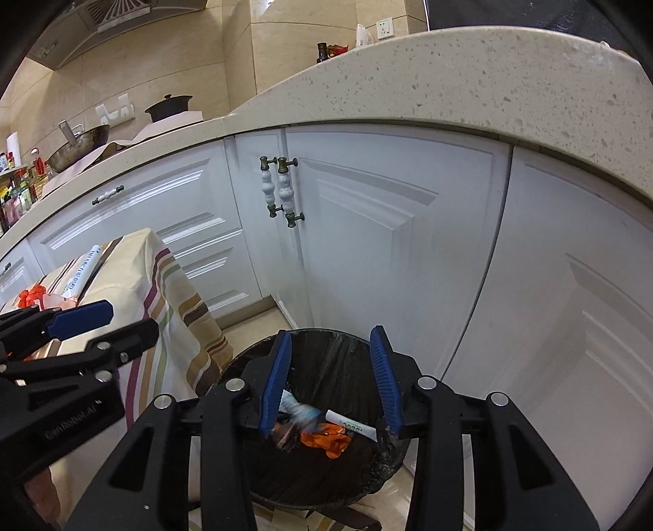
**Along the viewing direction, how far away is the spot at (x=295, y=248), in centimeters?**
48.5

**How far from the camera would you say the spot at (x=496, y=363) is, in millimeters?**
171

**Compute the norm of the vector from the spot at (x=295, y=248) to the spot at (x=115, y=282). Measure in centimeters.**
33.3

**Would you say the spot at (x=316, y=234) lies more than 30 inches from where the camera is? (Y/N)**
N

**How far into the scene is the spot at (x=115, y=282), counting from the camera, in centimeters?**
22.8

